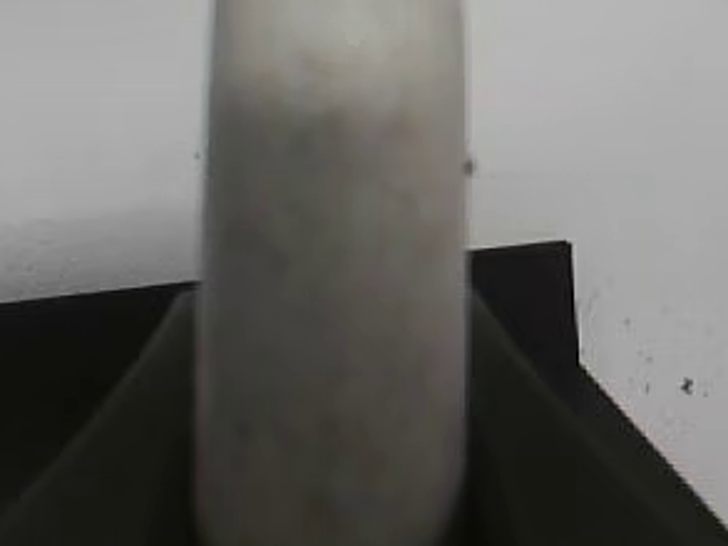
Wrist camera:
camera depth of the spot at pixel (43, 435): 11.8 in
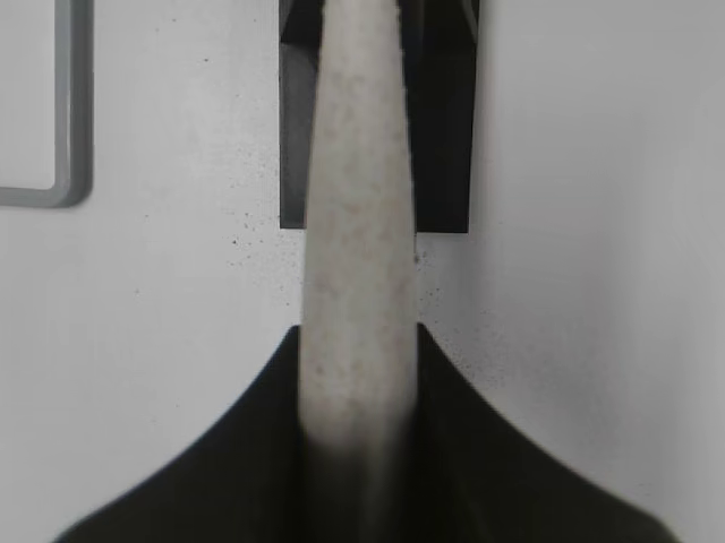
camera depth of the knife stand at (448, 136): 8.8 in
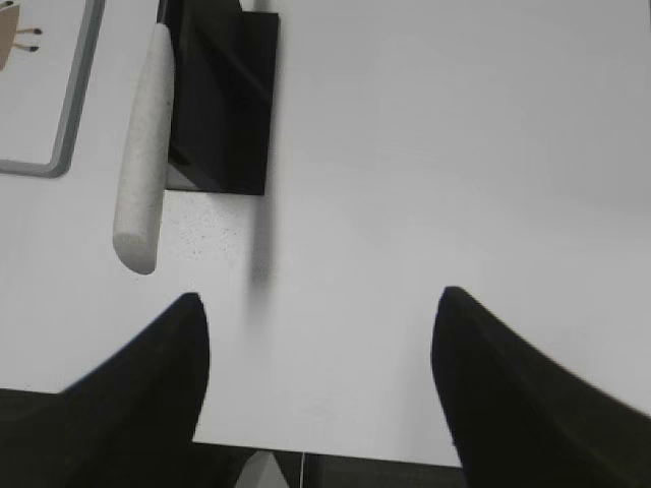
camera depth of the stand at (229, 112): 15.0 in
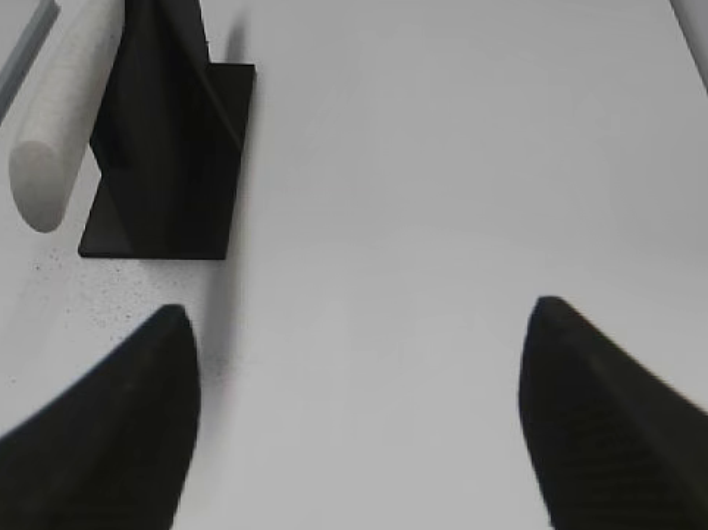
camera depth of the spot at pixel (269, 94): 18.5 in
